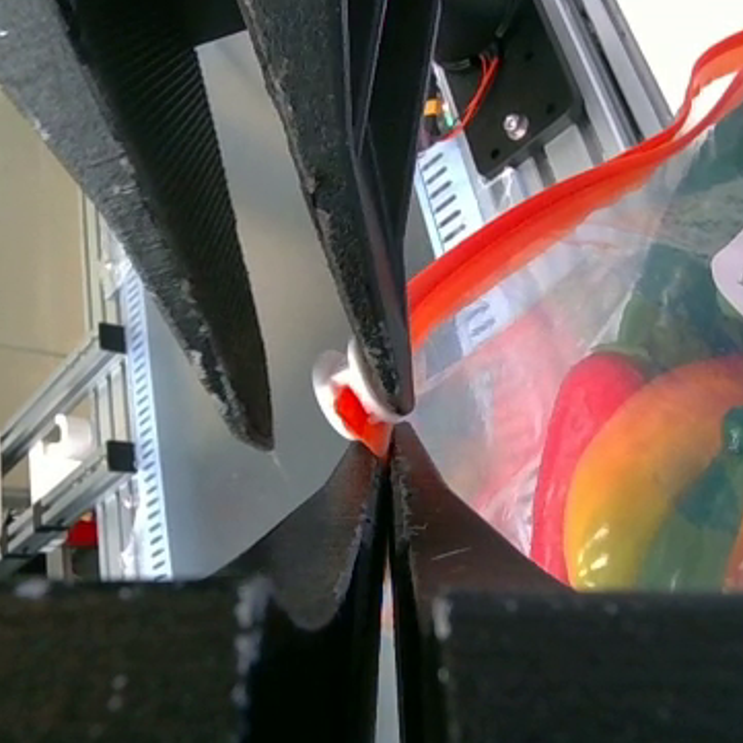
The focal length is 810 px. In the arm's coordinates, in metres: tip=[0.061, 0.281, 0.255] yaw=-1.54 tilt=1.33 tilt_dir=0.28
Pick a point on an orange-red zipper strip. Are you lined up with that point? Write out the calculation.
Orange-red zipper strip: at (540, 217)
Spot straight below the gripper: (621, 520)
Offset right in the image ≈ 0.006 m (measured parallel to the ground, though from here the point appears left of the landing spot)
Offset up in the image ≈ 0.071 m
Image right, in the arm's axes = (cos(yaw), sin(yaw)) = (cos(-1.54), sin(-1.54)) = (0.031, -1.000)
Image up, in the arm's axes = (-sin(yaw), cos(yaw)) = (1.000, 0.031)
Move = offset right × image right + offset up × image up = 0.006 × (0.031, -1.000) + 0.071 × (1.000, 0.031) = (0.071, -0.004) m
New position = tip + move = (0.061, 0.281) + (0.071, -0.004) = (0.132, 0.277) m
Distance to move = √(0.071² + (-0.004)²) = 0.071 m
Lined up (within 0.02 m)? 0.071 ≥ 0.02, so no
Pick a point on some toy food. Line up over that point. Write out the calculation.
Toy food: at (688, 476)
Spot straight below the gripper: (621, 520)
Offset right in the image ≈ 0.015 m
Offset up in the image ≈ 0.011 m
Image right, in the arm's axes = (cos(yaw), sin(yaw)) = (cos(-1.54), sin(-1.54)) = (0.031, -1.000)
Image up, in the arm's axes = (-sin(yaw), cos(yaw)) = (1.000, 0.031)
Move = offset right × image right + offset up × image up = 0.015 × (0.031, -1.000) + 0.011 × (1.000, 0.031) = (0.011, -0.015) m
New position = tip + move = (0.061, 0.281) + (0.011, -0.015) = (0.072, 0.266) m
Distance to move = √(0.011² + (-0.015)²) = 0.019 m
Already lined up (within 0.02 m)? 0.019 < 0.02, so yes
